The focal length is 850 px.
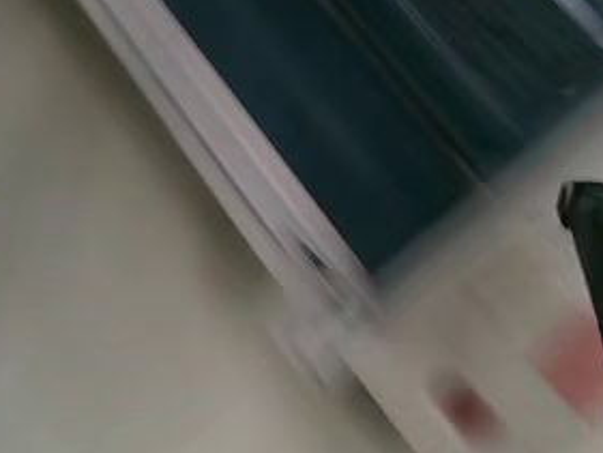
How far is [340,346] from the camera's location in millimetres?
249

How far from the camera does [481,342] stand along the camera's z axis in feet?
0.722

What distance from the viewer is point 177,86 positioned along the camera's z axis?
0.811 feet

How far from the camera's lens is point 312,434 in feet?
0.820

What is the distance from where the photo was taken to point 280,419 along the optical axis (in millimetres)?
247

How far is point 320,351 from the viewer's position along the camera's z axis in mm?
258

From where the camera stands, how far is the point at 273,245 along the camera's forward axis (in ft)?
0.815

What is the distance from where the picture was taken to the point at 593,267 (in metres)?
0.102

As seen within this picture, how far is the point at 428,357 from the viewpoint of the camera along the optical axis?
0.234 metres
